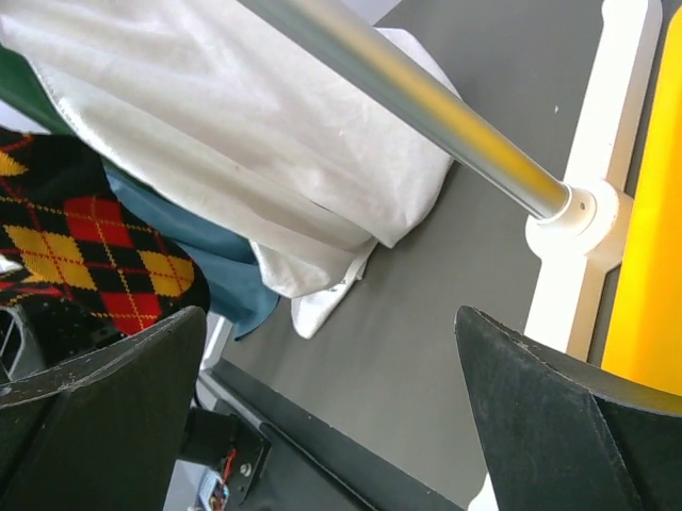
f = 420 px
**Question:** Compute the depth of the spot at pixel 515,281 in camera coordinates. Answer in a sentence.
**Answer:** The depth is 29.1cm.

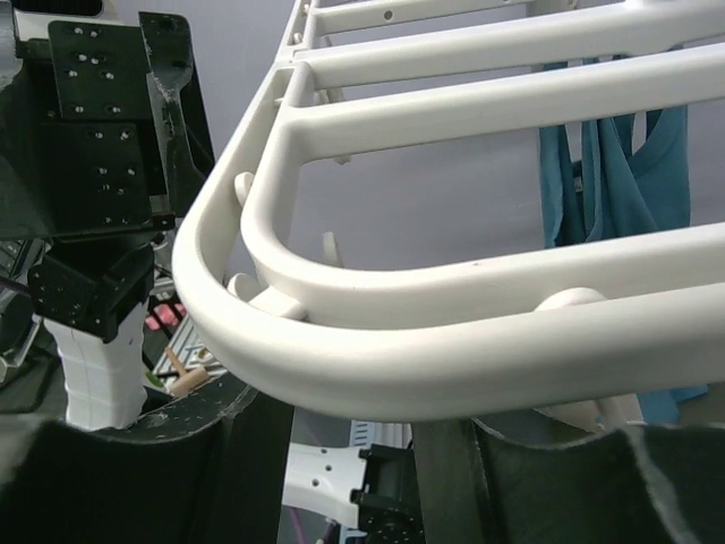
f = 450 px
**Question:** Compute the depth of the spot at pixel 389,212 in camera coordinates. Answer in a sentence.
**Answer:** The depth is 61.9cm.

